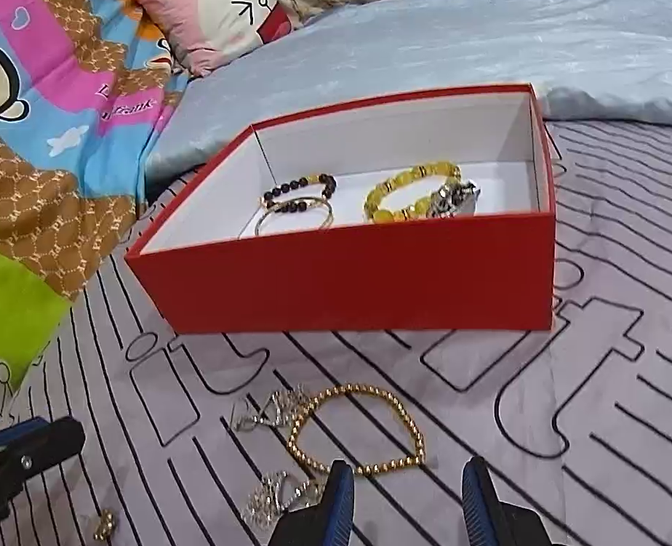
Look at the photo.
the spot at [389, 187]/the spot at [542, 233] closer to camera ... The spot at [542, 233]
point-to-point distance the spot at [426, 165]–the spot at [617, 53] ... 0.333 m
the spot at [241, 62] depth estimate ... 0.867 m
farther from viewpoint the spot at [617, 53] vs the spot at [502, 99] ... The spot at [617, 53]
